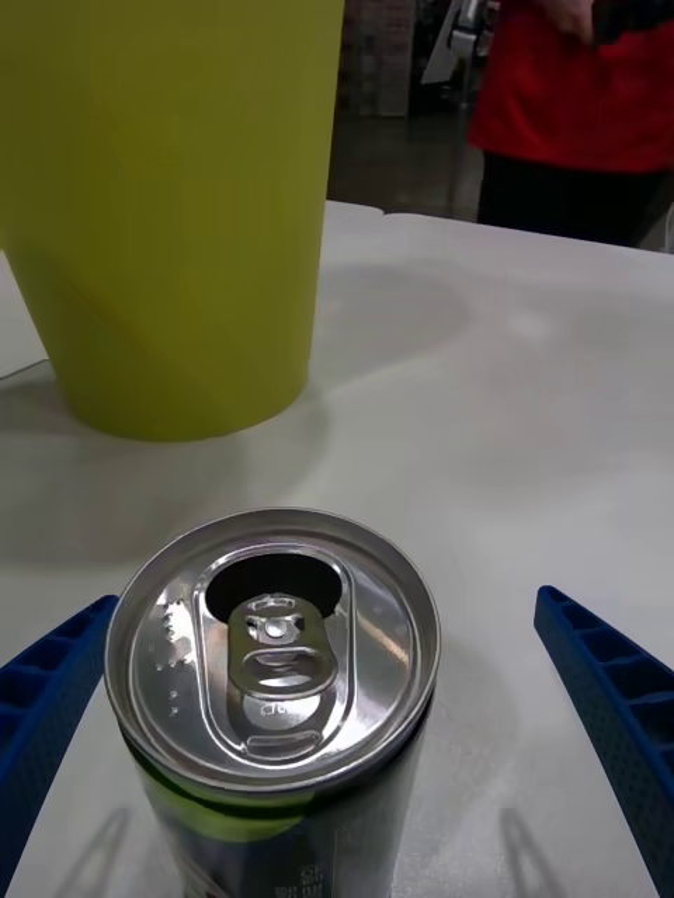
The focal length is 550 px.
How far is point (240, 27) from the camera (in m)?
0.197
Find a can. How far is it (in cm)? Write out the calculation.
Pixel: (273, 703)
Edge pixels: (111, 702), (430, 702)
Size in pixels = 430 − 111 = 319 px
Actual size ≈ 4.5 cm
Depth = focal length × actual size / size in pixels = 550 × 4.5 / 319 = 7.8 cm
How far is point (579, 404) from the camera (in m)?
0.341
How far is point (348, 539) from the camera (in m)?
0.103
